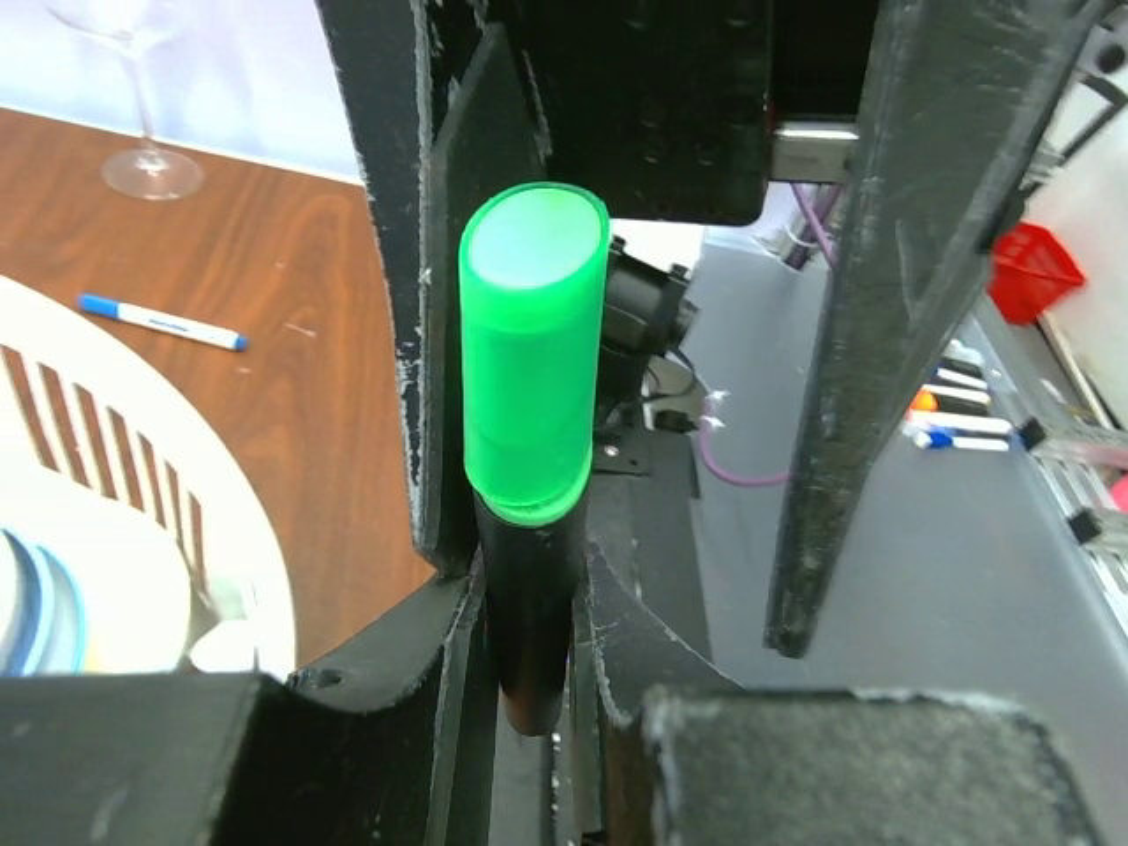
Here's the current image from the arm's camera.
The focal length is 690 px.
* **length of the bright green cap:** 0.042 m
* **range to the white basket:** 0.347 m
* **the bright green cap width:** 0.015 m
